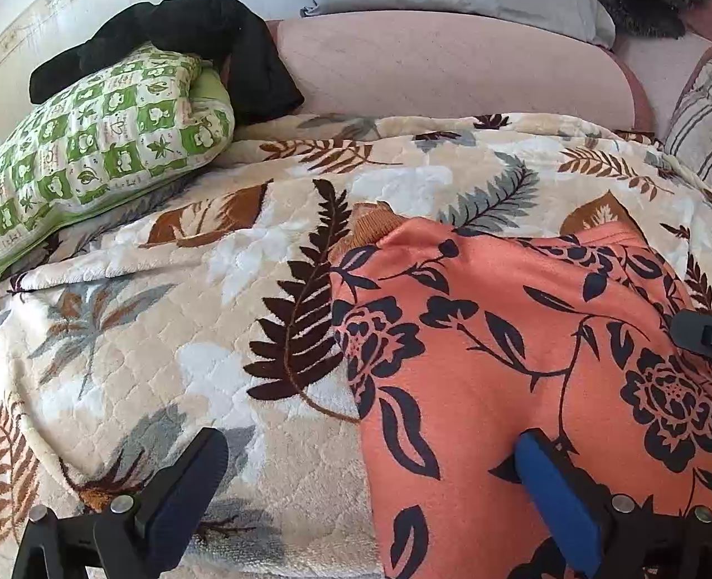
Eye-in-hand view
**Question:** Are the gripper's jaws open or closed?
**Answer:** The gripper's jaws are open.

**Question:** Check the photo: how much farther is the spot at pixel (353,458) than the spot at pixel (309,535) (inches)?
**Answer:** 1.2

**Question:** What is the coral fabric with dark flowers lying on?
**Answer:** It is lying on the cream blanket with the leaf pattern.

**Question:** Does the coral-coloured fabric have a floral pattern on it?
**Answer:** Yes, it does.

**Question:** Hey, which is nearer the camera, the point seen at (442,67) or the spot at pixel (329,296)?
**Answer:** spot at pixel (329,296)

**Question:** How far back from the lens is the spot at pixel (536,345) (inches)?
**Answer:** 4.9

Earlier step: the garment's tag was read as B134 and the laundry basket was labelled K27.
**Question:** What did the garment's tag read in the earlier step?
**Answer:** The garment's tag read B134.

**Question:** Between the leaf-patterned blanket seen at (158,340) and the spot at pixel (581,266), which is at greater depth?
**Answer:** leaf-patterned blanket seen at (158,340)

